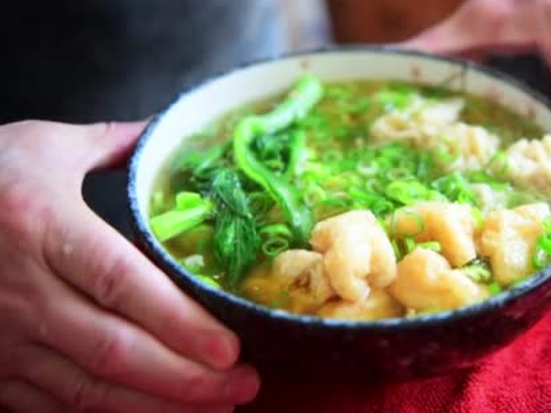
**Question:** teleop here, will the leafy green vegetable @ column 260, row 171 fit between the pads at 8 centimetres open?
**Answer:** yes

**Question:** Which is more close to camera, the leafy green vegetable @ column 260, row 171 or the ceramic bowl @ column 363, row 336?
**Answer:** Pretty sure it's the ceramic bowl.

